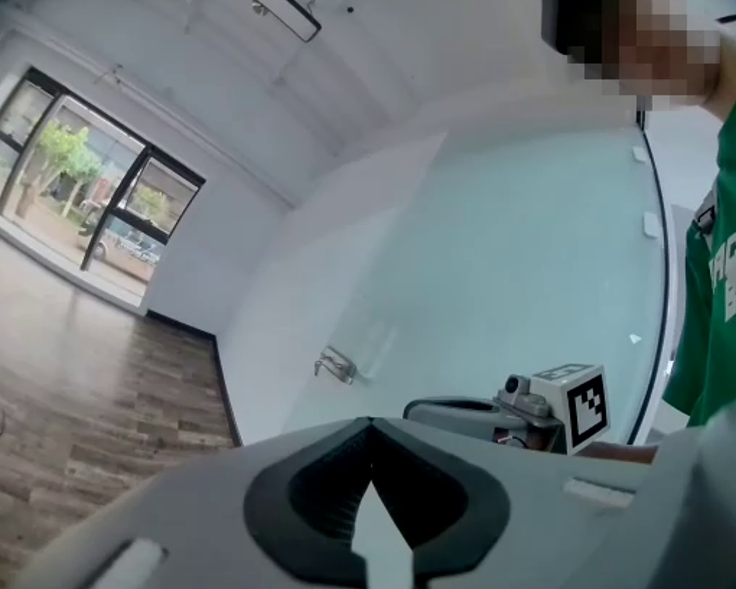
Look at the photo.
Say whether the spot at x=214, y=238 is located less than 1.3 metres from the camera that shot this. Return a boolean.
false
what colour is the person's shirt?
The shirt is green.
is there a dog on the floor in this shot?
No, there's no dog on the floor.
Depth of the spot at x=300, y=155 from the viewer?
~2.67 metres
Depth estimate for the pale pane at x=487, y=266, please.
~0.55 metres
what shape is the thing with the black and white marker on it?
It's shaped like a cube.
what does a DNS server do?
It translates domain names into IP addresses.
